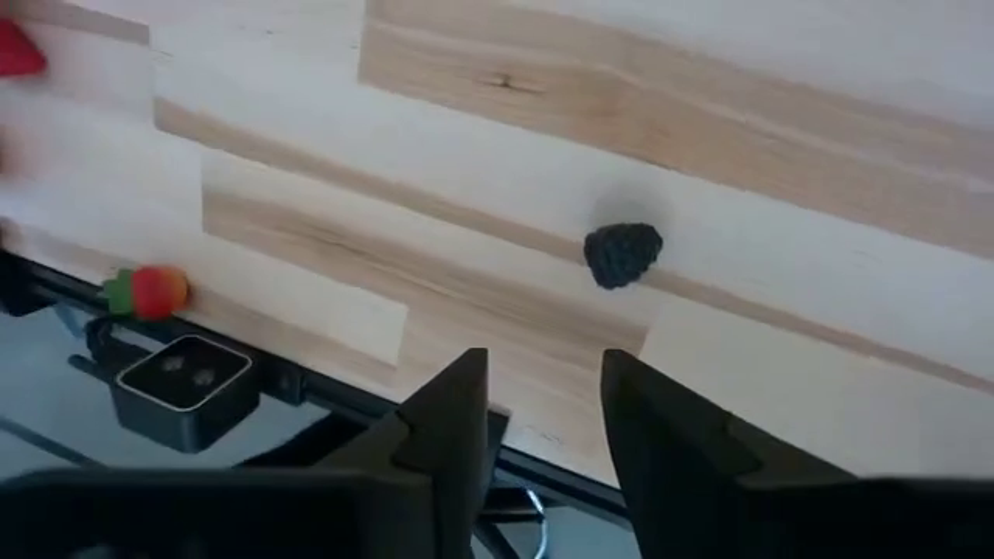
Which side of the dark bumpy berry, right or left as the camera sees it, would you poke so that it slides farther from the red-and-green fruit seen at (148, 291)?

left

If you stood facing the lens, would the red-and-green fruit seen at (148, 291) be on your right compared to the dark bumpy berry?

yes

